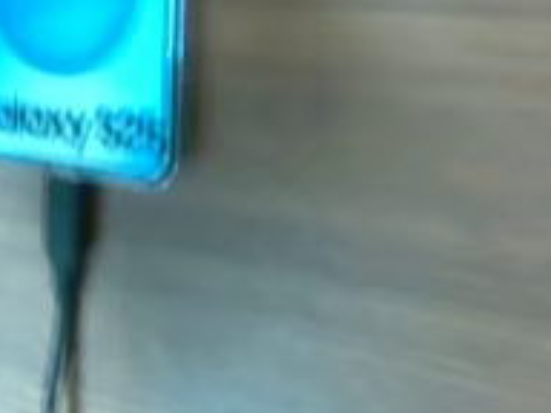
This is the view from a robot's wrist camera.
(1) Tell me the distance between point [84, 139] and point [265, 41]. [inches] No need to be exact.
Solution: Approximately 2 inches
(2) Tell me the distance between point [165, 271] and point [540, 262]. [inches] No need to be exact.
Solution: Approximately 4 inches
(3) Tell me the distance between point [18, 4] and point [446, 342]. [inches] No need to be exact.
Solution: Approximately 5 inches
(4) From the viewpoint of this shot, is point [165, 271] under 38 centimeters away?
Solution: Yes
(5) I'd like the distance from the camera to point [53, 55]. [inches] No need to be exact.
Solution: Approximately 9 inches
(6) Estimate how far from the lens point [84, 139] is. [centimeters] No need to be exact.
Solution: Approximately 24 centimeters
